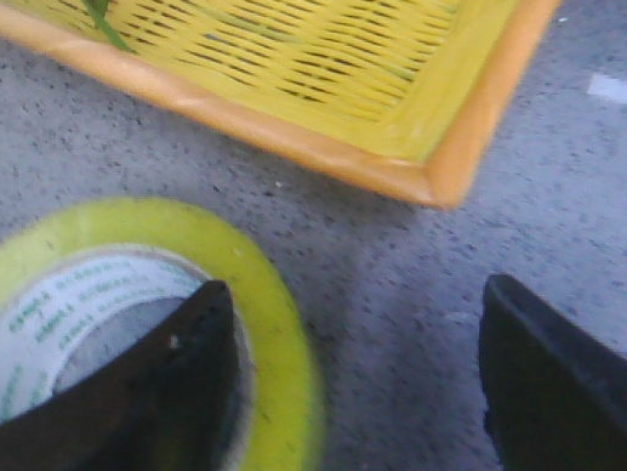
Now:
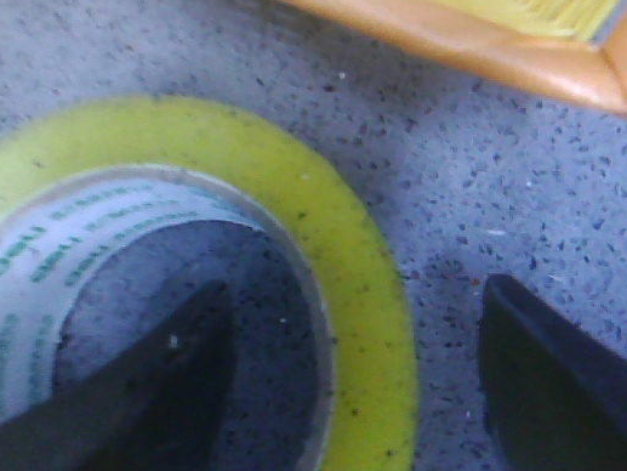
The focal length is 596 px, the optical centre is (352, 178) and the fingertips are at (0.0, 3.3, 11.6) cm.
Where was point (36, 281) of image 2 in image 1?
[39, 340]
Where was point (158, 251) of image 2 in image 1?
[132, 323]
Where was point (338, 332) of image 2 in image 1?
[259, 364]
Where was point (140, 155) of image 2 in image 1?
[122, 238]
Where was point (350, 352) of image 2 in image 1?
[267, 378]
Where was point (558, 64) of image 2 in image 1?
[396, 175]
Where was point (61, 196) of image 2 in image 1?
[65, 269]
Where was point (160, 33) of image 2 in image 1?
[141, 153]
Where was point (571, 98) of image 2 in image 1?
[405, 197]
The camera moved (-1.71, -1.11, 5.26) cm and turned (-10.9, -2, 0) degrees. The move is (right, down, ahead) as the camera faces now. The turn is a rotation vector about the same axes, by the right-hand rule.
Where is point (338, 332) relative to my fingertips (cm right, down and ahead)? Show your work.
Match in image 1: (259, 364)
Lens distortion: small
Corrected for the turn = (259, 364) rotated by (10.9, 2, 0) degrees = (283, 245)
Shift in y = 245 - 332 = -87 px
Pixels from centre = 245 - 178 = 67 px
Depth = (focal length * move down - pixels from centre * move ahead) / shift = (596 * (-1.11) - 67 * 5.26) / (-87) = (-661.56 - 352.42) / (-87) = -1013.98 / (-87) = 11.7 cm
Right of the camera = (x - centre x) * depth / focal length = (338 - 352) * 11.7 / 596 = -0.3 cm
Down from the camera = (y - centre y) * depth / focal length = (332 - 178) * 11.7 / 596 = 3.0 cm
From the fingertips = (right, down, depth) - fingertips = (-0.3, 3.0, 11.7) - (0.0, 3.3, 11.6) = (-0.3, -0.3, 0.1) cm
Between the fingers? yes
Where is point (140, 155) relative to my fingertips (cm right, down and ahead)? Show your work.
Match in image 1: (122, 238)
Lens distortion: small
Corrected for the turn = (122, 238) rotated by (10.9, 2, 0) degrees = (146, 124)
Shift in y = 124 - 155 = -31 px
Pixels from centre = 124 - 178 = -54 px
Depth = (focal length * move down - pixels from centre * move ahead) / shift = (596 * (-1.11) - (-54) * 5.26) / (-31) = (-661.56 - (-284.04)) / (-31) = -377.52 / (-31) = 12.2 cm
Right of the camera = (x - centre x) * depth / focal length = (140 - 352) * 12.2 / 596 = -4.3 cm
Down from the camera = (y - centre y) * depth / focal length = (155 - 178) * 12.2 / 596 = -0.5 cm
From the fingertips = (right, down, depth) - fingertips = (-4.3, -0.5, 12.2) - (0.0, 3.3, 11.6) = (-4.3, -3.8, 0.6) cm
Between the fingers? no
